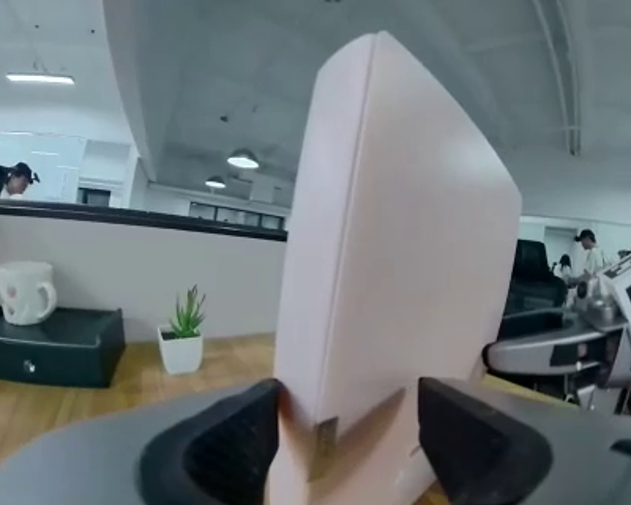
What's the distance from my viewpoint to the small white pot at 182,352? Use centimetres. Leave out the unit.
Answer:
34.8
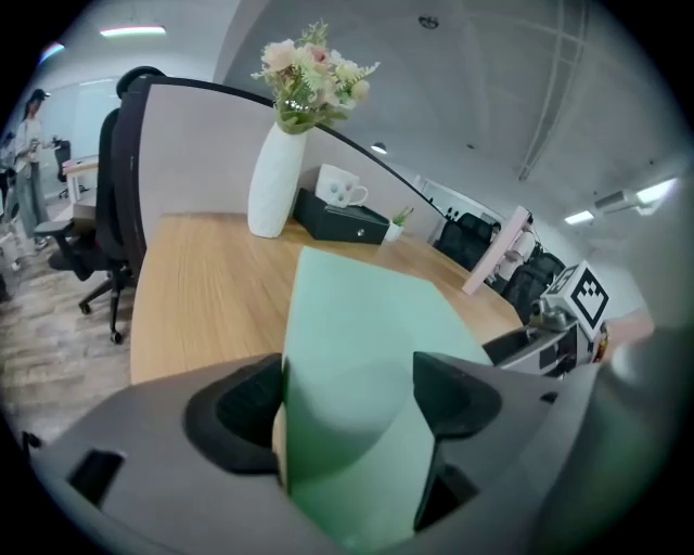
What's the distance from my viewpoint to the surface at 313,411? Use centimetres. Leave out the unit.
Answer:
7.2
